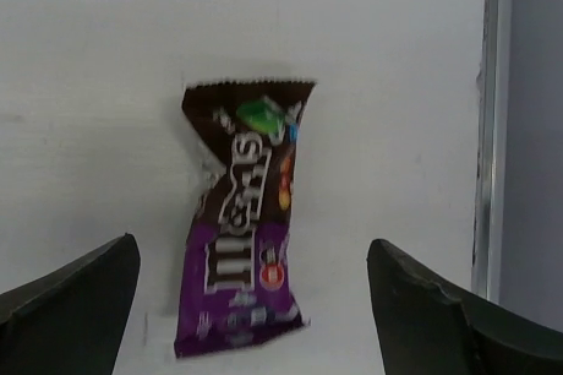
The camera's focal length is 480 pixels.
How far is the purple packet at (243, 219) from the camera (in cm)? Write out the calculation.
True size ~ 11.5 cm
Edges: (239, 347), (248, 82)
Size in pixels = sqrt((248 - 239)**2 + (347 - 82)**2) = 265 px
Depth = focal length * true size / size in pixels = 480 * 11.5 / 265 = 20.8 cm
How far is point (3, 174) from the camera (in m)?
0.20
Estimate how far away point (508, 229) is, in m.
0.33
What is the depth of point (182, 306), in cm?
20.8
